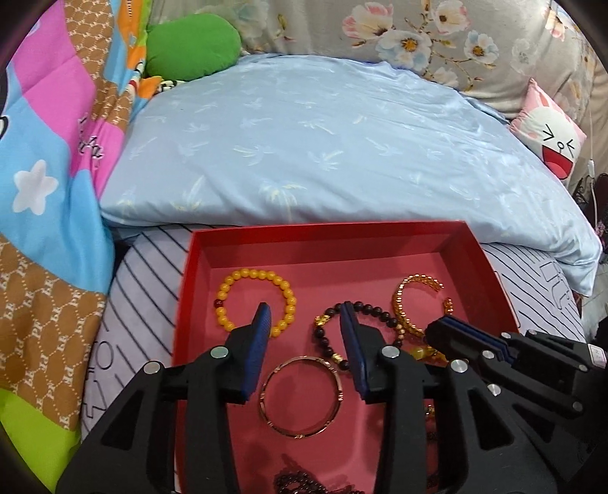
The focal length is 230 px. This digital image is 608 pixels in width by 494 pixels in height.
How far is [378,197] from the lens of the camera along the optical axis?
21.1 cm

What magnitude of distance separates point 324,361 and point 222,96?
0.47 m

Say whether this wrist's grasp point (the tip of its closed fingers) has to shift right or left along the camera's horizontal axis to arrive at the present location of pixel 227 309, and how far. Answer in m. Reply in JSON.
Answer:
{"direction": "left", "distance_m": 0.060}

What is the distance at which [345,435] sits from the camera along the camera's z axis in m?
0.12

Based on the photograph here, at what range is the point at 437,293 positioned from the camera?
0.19 metres

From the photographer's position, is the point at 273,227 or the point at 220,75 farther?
the point at 220,75

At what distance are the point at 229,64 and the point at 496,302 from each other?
0.86 metres

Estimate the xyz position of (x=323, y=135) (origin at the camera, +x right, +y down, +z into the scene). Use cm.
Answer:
(2.5, -14.3, 27.6)

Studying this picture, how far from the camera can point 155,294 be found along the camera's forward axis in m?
0.17

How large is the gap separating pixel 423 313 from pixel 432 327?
59mm

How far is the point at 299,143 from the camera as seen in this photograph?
0.846ft

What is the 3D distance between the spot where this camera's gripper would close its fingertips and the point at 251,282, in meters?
0.07

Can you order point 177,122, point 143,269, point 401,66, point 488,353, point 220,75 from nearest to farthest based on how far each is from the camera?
1. point 488,353
2. point 143,269
3. point 177,122
4. point 220,75
5. point 401,66

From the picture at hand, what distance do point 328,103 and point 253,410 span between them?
43.8 cm

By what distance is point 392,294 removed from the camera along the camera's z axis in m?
0.19

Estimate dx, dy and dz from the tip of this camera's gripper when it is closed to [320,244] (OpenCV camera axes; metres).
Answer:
(0.013, -0.037, 0.053)

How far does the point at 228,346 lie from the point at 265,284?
0.10 meters

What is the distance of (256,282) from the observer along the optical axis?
0.611 feet

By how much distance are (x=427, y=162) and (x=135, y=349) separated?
14.98 inches

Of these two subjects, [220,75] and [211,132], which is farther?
[220,75]

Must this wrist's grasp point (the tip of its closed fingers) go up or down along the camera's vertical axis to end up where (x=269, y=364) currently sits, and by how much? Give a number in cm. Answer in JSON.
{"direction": "down", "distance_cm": 4.8}

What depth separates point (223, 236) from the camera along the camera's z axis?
0.16 m

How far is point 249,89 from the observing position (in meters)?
0.39

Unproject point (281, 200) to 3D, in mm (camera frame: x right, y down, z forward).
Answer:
(-19, -40, 197)

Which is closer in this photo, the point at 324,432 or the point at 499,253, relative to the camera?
the point at 324,432

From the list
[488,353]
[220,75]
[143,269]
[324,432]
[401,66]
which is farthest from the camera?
[401,66]

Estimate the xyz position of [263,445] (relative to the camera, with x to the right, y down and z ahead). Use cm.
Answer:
(-2.7, 13.2, 11.2)
